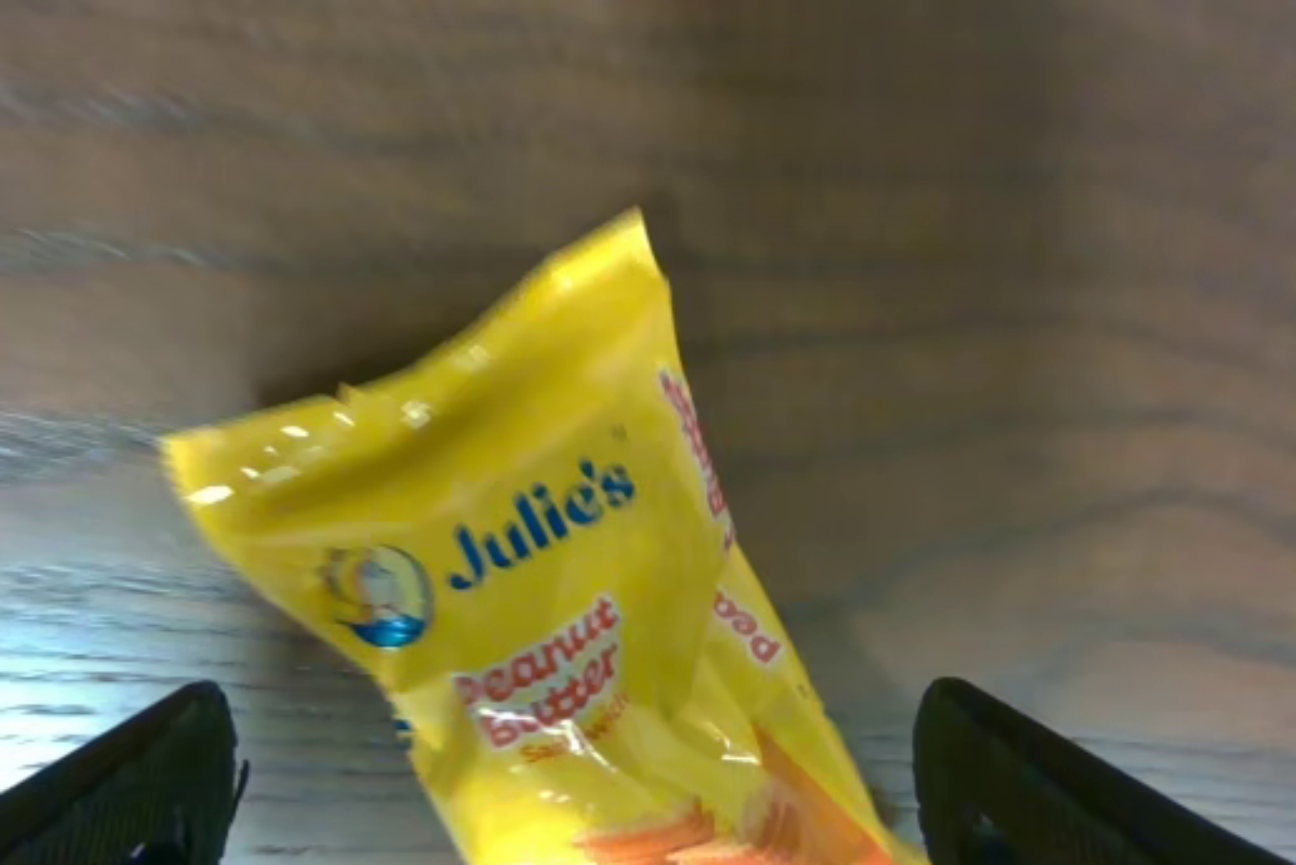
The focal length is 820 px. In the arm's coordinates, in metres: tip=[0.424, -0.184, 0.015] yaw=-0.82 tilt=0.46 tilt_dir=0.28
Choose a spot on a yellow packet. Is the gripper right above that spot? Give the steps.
Yellow packet: pixel (467, 512)
Where the gripper would land: (562, 746)
Offset right in the picture ≈ -0.011 m
Offset up in the picture ≈ 0.028 m
Picture right, in the arm's axes = (cos(yaw), sin(yaw)) = (cos(-0.82), sin(-0.82)) = (0.682, -0.731)
Picture up, in the arm's axes = (-sin(yaw), cos(yaw)) = (0.731, 0.682)
Move = offset right × picture right + offset up × picture up = -0.011 × (0.682, -0.731) + 0.028 × (0.731, 0.682) = (0.013, 0.027) m
Goal = tip + move = (0.424, -0.184) + (0.013, 0.027) = (0.437, -0.157) m
Distance to move = √(0.013² + 0.027²) = 0.030 m
Lined up (within 0.02 m)? 0.030 ≥ 0.02, so no
